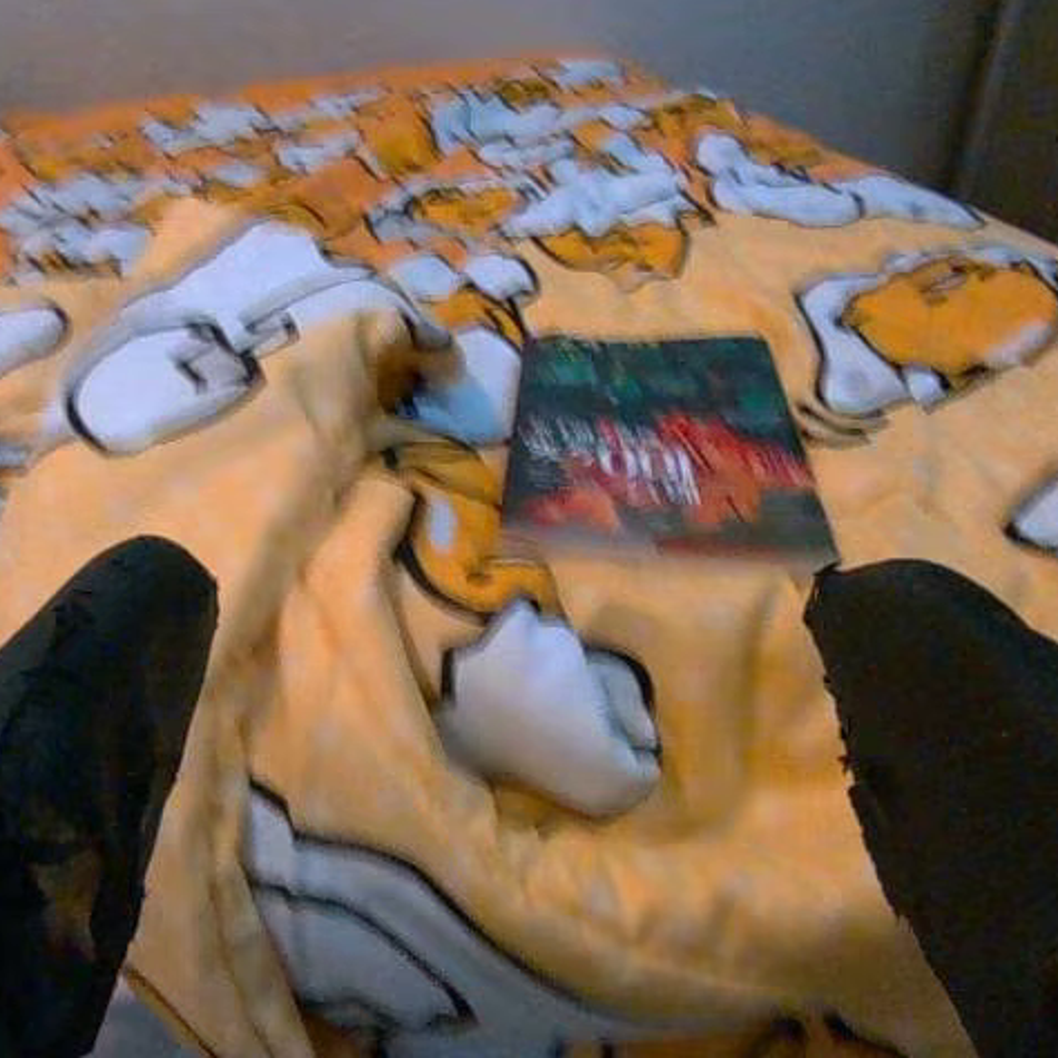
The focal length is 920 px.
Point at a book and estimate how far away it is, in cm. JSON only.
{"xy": [650, 445], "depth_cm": 40.9}
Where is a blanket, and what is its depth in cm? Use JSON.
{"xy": [505, 802], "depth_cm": 29.1}
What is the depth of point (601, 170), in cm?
79.1
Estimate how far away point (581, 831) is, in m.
0.290
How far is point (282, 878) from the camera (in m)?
0.293
